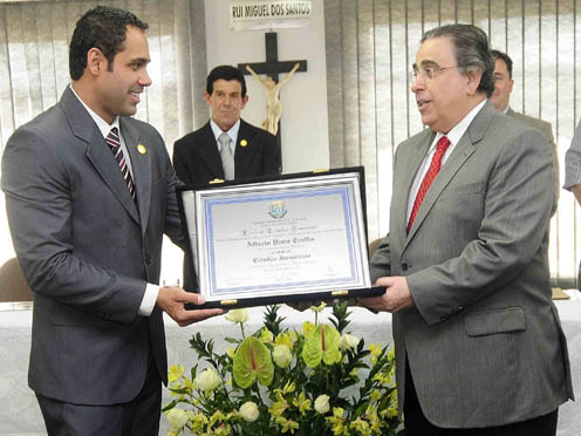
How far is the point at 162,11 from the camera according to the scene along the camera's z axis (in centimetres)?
587

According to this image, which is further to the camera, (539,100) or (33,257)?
(539,100)

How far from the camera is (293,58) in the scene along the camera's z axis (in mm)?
5840

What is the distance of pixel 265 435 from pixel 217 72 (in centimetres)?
227

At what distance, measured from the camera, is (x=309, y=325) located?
8.13ft

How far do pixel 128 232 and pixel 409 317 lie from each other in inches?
26.9

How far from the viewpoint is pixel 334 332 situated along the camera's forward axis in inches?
94.4

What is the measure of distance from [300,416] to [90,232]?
0.81m

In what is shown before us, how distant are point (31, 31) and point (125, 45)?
13.9 feet

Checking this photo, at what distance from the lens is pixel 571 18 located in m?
5.61

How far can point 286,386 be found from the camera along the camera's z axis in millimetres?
2443

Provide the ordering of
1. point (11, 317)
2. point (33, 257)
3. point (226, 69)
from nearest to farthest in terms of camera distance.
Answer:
point (33, 257), point (11, 317), point (226, 69)

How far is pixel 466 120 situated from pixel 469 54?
6.0 inches

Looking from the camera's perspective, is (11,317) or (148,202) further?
(11,317)

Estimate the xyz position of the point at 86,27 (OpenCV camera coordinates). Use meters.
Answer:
(-0.46, -0.43, 2.03)

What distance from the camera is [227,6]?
5.87 m

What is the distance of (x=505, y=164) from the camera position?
197 centimetres

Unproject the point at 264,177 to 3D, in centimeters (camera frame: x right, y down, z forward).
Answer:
(-6, -10, 219)

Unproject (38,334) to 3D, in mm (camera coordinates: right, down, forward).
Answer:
(-588, 271, 2054)

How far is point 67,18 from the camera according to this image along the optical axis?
590cm

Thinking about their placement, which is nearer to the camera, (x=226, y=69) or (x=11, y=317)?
(x=11, y=317)

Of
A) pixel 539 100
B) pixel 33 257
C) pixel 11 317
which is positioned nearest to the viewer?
pixel 33 257

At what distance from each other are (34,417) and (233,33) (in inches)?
142
